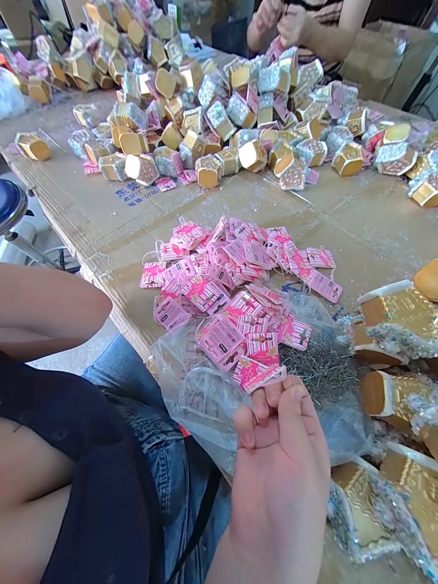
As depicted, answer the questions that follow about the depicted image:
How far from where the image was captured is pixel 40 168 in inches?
23.21

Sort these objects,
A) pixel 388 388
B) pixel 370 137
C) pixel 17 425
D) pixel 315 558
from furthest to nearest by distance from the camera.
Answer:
pixel 370 137, pixel 388 388, pixel 17 425, pixel 315 558

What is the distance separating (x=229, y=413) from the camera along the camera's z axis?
280mm

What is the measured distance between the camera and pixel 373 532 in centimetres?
20.4

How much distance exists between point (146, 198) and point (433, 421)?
2.088ft

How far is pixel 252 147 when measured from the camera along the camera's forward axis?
0.50 meters

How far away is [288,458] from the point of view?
14.6 centimetres

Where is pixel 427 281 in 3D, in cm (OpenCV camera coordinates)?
(28.3, -1.4, 26.6)

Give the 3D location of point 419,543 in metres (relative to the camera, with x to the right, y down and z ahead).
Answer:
(0.172, 0.216, 0.169)

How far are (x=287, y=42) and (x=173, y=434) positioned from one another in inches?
51.52

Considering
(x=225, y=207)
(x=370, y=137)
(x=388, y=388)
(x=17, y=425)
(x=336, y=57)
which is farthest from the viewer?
(x=336, y=57)

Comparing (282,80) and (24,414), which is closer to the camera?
(24,414)

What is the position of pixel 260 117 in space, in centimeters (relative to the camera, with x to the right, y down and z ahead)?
(12.1, -50.1, 56.4)

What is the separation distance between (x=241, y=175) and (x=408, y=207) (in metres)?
0.44

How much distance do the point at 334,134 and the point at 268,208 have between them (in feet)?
1.10

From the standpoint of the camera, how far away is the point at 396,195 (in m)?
0.52

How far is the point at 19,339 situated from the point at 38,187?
0.54 meters

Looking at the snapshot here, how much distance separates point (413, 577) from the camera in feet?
0.71

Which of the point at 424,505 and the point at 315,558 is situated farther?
the point at 424,505

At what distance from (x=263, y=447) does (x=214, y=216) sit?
1.492 ft

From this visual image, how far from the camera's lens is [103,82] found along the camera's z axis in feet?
2.72

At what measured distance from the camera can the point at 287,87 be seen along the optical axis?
1.800 ft

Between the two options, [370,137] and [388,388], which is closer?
[388,388]
